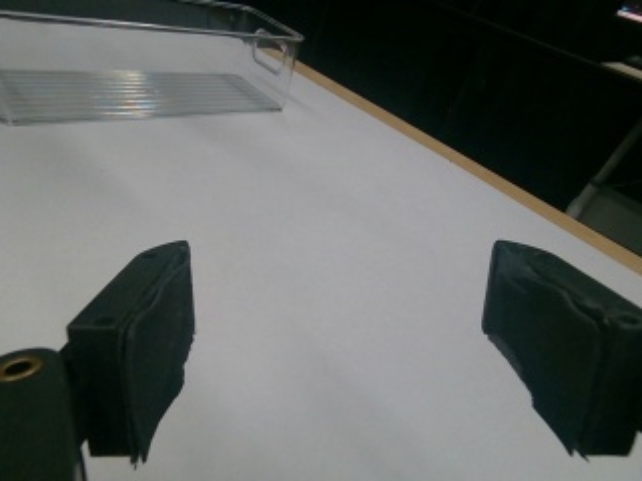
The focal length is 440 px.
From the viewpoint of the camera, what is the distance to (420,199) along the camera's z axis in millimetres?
373

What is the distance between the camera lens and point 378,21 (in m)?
1.52

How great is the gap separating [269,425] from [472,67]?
149.8 cm

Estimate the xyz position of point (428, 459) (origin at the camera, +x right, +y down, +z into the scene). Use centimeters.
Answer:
(4.4, 9.1, 18.1)

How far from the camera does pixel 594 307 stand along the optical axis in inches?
2.86

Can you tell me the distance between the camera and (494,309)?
10.0cm

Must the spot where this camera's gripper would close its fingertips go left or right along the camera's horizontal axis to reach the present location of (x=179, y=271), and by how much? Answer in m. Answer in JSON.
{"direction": "left", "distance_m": 0.031}

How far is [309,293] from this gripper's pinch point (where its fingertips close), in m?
0.13

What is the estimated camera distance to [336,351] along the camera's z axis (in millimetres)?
213

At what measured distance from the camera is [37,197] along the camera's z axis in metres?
0.24

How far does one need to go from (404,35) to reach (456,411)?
152.7 centimetres

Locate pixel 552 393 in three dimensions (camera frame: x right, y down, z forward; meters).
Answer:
(0.042, 0.028, 0.081)

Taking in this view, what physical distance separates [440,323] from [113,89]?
0.29 meters

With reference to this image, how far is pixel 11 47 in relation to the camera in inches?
10.32

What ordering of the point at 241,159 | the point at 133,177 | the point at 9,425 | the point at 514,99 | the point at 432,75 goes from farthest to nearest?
1. the point at 514,99
2. the point at 432,75
3. the point at 241,159
4. the point at 133,177
5. the point at 9,425

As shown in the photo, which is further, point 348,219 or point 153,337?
point 348,219

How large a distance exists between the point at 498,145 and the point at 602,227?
48.6 centimetres

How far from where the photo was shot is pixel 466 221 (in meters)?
0.37

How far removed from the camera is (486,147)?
1759 mm

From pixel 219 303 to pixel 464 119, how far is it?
1.54 m

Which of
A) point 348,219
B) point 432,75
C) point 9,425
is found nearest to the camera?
point 9,425

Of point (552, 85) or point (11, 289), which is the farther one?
point (552, 85)

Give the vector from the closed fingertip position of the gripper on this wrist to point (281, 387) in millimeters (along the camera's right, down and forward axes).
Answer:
(-20, 57, 76)

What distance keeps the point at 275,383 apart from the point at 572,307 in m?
0.14

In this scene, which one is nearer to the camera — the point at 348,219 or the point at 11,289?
the point at 11,289

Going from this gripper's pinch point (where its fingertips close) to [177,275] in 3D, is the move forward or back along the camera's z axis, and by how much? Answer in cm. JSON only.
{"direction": "back", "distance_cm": 3.0}

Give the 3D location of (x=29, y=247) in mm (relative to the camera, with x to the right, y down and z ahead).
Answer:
(-146, 4, 210)
